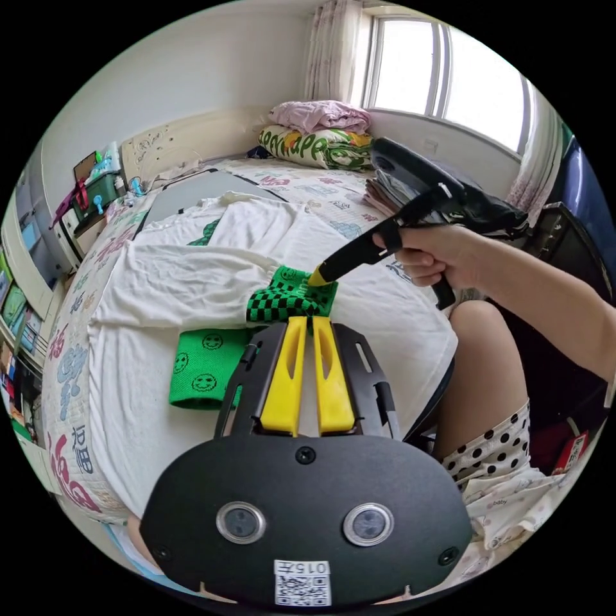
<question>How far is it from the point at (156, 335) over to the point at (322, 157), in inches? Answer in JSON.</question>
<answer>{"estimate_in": 65.7}</answer>
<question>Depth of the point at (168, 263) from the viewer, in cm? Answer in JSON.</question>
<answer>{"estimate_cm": 38.0}</answer>
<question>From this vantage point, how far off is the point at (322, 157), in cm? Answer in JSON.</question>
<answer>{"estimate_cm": 117.4}</answer>
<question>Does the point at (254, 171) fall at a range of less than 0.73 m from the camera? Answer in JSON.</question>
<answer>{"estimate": false}</answer>
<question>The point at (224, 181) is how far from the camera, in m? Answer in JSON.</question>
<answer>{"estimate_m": 0.875}</answer>
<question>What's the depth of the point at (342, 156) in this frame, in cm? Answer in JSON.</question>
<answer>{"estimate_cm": 121.7}</answer>
